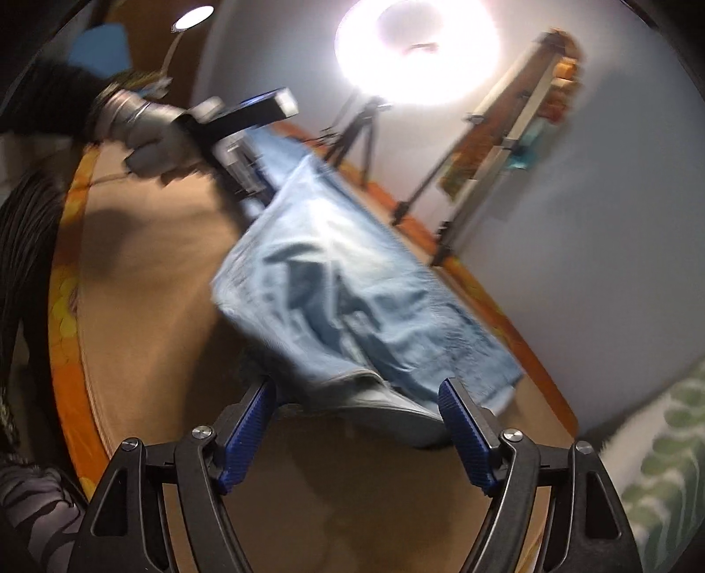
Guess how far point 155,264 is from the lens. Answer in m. Roughly 0.239 m.
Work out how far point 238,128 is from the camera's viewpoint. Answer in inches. Somewhere near 8.5 in.
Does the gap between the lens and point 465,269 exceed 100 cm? No
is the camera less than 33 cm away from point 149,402 Yes
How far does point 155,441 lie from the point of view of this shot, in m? 0.147 m from the camera.
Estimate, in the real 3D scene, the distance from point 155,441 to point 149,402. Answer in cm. It's about 3.3 cm.
